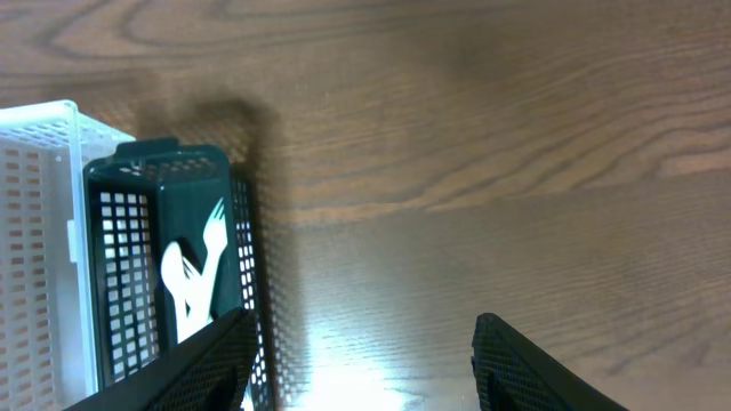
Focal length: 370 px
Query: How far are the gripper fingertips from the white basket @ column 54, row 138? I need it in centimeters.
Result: 41.5 centimeters
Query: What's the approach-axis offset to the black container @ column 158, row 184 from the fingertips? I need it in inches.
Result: 10.9 inches
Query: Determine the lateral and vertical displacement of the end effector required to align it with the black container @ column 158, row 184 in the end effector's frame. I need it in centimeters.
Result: left 21.0 centimeters, down 6.7 centimeters
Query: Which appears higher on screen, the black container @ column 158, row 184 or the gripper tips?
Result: the black container @ column 158, row 184
